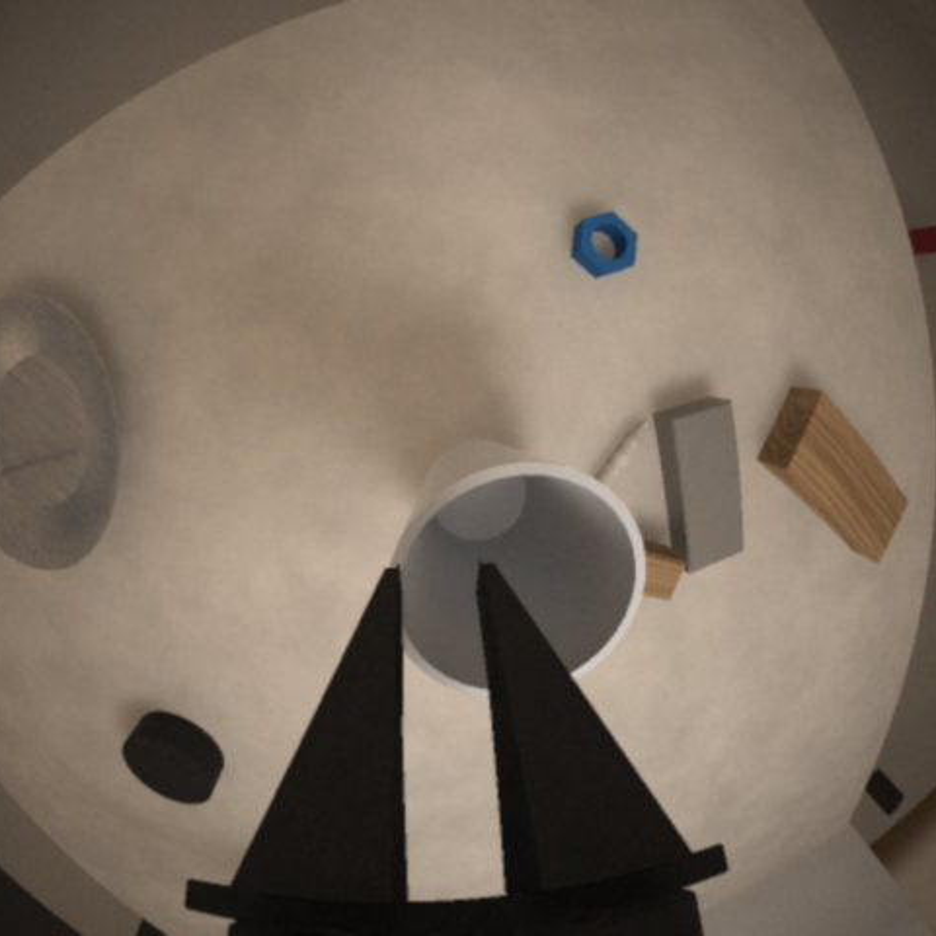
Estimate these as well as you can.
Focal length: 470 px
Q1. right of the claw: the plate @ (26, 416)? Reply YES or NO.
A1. NO

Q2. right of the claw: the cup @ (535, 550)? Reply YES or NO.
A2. YES

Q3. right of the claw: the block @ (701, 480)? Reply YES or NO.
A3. YES

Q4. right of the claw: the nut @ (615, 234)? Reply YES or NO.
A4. YES

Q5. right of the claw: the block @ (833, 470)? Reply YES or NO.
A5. YES

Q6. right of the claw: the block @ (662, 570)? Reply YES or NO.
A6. YES

